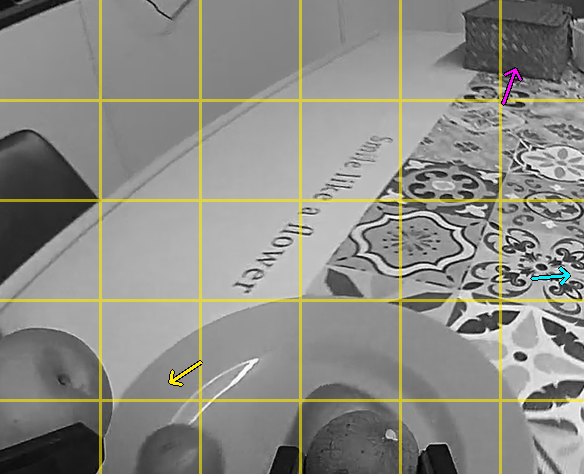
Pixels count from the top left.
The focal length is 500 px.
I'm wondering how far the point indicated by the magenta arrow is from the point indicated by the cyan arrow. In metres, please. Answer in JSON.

{"value_m": 0.508}

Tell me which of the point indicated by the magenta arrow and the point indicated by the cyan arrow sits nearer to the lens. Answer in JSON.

{"value": "point indicated by the cyan arrow"}

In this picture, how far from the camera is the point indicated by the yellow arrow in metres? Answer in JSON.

{"value_m": 0.274}

